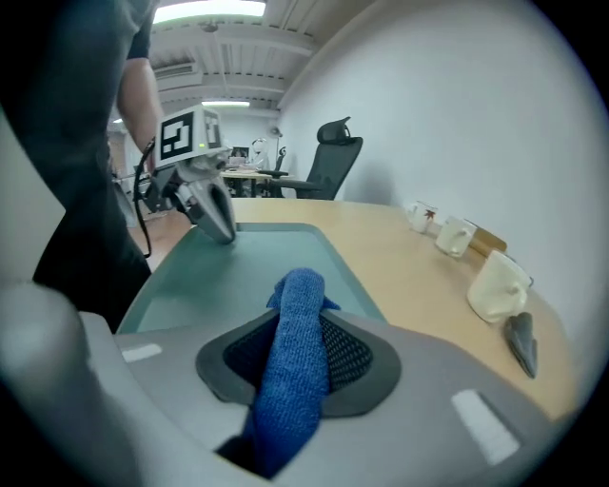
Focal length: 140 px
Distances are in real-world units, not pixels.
### What's the as-the-crow-flies distance from the point at (310, 172) to the point at (276, 129)? A rough figure will do. Don't use digits.
sixty-two centimetres

### What's the as-the-crow-flies distance from the point at (265, 117) to the point at (243, 240)? A rough figure will do. Don't use digits.
four hundred eighty centimetres

### What's the as-the-crow-flies distance from the point at (302, 152) to the point at (189, 267)? A rough figure will do. Don't use digits.
two hundred forty-seven centimetres

### Quick one: depth of the point at (276, 129)? A rough figure will do. Don't use digits.
one hundred nineteen centimetres

### Tell me: the point at (189, 267) or the point at (310, 172), which is nearer the camera?
the point at (189, 267)

### What depth does the camera see the point at (265, 117) at? A rough figure will do. Don't use digits.
three hundred thirty-six centimetres

### What's the depth to the point at (321, 150)? A rough figure will do. Don't use digits.
one hundred one centimetres

